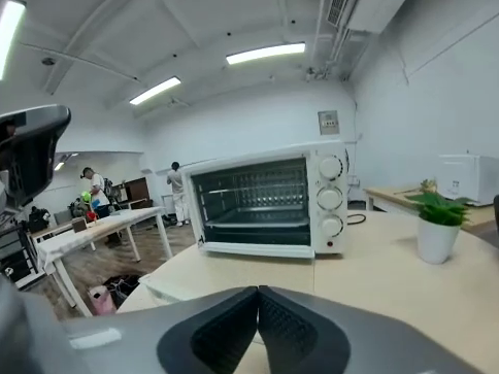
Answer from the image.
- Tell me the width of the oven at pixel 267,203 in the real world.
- 10 in
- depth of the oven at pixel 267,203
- 25 in
